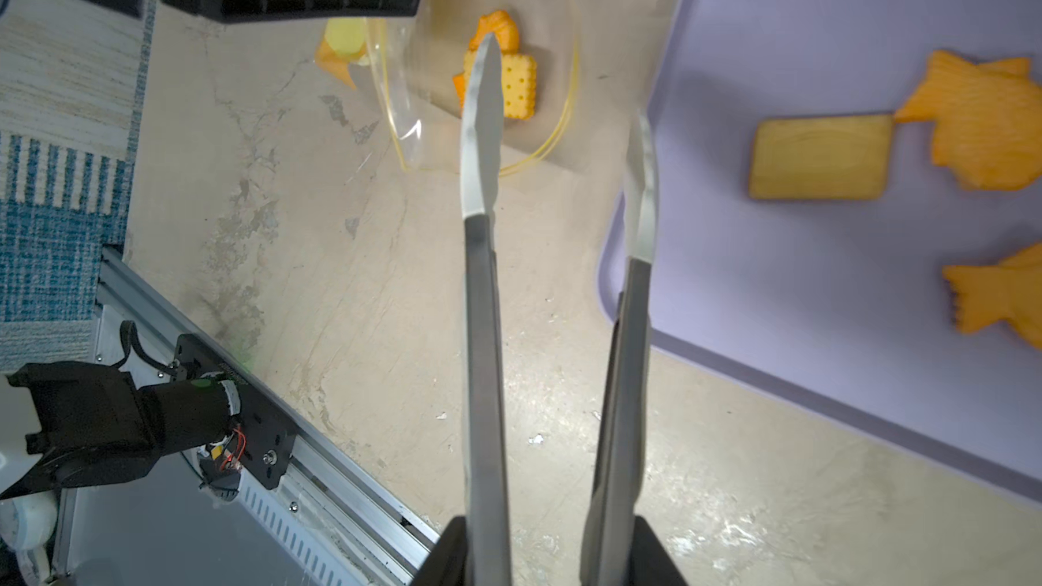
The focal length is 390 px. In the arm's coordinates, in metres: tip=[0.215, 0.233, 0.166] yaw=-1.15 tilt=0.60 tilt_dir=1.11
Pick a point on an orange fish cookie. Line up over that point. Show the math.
Orange fish cookie: pixel (998, 133)
Going straight down, the gripper lands at: (551, 544)
Gap right in the picture ≈ 0.140 m
Gap up in the picture ≈ 0.124 m
Picture right, in the arm's axes = (cos(yaw), sin(yaw)) = (cos(-1.15), sin(-1.15)) = (0.408, -0.913)
Picture up, in the arm's axes = (-sin(yaw), cos(yaw)) = (0.913, 0.408)
Move = gap right * picture right + gap up * picture up = 0.140 * (0.408, -0.913) + 0.124 * (0.913, 0.408) = (0.170, -0.077) m
Target = tip + move = (0.215, 0.233) + (0.170, -0.077) = (0.385, 0.156) m
Distance to move = sqrt(0.170^2 + (-0.077)^2) = 0.187 m
Lined up to begin with (within 0.02 m)? 0.187 >= 0.02, so no
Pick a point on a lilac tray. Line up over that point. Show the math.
Lilac tray: pixel (802, 299)
Going straight down, the gripper lands at: (551, 544)
Gap right in the picture ≈ 0.076 m
Gap up in the picture ≈ 0.062 m
Picture right, in the arm's axes = (cos(yaw), sin(yaw)) = (cos(-1.15), sin(-1.15)) = (0.408, -0.913)
Picture up, in the arm's axes = (-sin(yaw), cos(yaw)) = (0.913, 0.408)
Move = gap right * picture right + gap up * picture up = 0.076 * (0.408, -0.913) + 0.062 * (0.913, 0.408) = (0.088, -0.044) m
Target = tip + move = (0.215, 0.233) + (0.088, -0.044) = (0.303, 0.189) m
Distance to move = sqrt(0.088^2 + (-0.044)^2) = 0.098 m
Lined up to begin with (within 0.02 m)? 0.098 >= 0.02, so no
